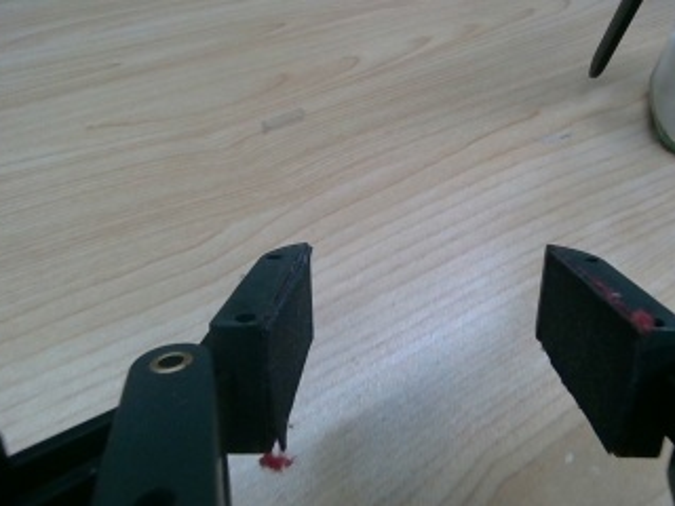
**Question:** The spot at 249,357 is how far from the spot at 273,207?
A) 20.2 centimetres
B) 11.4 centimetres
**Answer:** B)

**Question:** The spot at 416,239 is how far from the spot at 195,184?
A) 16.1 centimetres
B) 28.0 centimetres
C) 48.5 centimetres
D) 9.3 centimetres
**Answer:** D)

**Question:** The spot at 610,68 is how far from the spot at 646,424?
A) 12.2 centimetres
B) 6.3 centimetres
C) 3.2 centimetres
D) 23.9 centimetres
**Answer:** D)

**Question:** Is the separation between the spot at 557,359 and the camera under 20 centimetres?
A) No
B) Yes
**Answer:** B)

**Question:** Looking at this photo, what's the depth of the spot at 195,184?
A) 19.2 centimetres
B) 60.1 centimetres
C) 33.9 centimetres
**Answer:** A)

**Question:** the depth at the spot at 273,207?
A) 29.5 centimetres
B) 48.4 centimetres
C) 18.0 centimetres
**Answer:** C)

